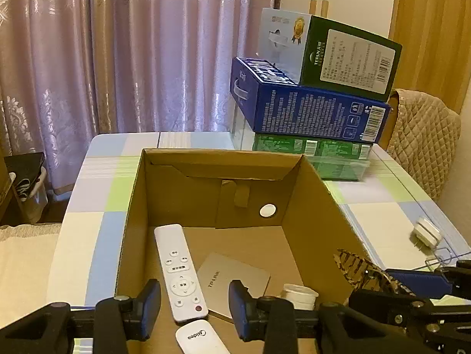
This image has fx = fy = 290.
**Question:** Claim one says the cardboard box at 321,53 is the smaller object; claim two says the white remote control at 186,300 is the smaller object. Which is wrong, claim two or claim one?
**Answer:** claim one

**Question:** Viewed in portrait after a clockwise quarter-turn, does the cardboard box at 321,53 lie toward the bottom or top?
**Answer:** bottom

